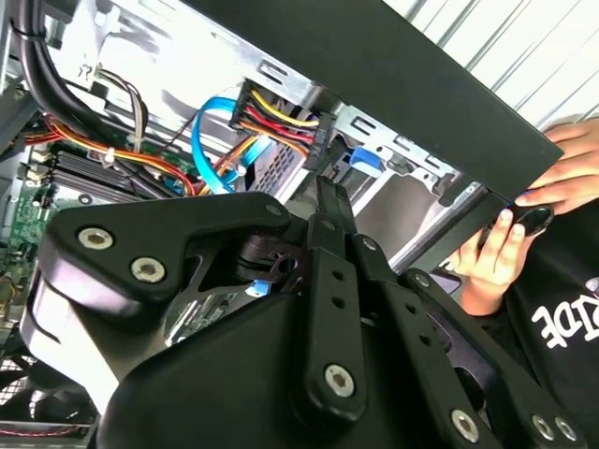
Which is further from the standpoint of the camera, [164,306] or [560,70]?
[560,70]

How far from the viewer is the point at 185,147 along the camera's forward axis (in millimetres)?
338

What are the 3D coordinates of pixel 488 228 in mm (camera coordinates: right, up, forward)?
(232, -7, 450)

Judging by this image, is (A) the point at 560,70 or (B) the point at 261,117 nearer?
(B) the point at 261,117

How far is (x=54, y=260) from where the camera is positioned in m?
0.067

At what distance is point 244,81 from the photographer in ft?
0.566

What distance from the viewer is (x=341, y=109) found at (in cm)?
15.7

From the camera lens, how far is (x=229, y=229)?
9.7 cm

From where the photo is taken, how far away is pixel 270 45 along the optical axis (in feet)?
0.442

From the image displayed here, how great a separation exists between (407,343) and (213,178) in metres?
0.111

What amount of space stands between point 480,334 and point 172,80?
11.43 inches

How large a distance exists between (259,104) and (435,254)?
0.137 m

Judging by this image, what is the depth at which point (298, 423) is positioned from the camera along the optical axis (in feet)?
0.203

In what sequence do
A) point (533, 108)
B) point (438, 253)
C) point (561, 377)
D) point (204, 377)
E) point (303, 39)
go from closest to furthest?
point (204, 377) < point (303, 39) < point (438, 253) < point (533, 108) < point (561, 377)

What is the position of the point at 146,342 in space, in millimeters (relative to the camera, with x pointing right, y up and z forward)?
(-30, -23, 72)

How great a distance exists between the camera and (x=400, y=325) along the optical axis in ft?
0.286

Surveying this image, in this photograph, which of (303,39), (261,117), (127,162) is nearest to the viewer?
(303,39)

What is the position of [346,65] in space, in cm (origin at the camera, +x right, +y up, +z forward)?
(1.9, 6.1, 14.3)

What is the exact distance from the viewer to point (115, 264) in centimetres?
6.9

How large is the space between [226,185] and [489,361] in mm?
122

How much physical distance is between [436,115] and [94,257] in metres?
0.147

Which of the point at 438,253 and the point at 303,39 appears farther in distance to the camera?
the point at 438,253

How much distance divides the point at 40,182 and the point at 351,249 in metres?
0.297
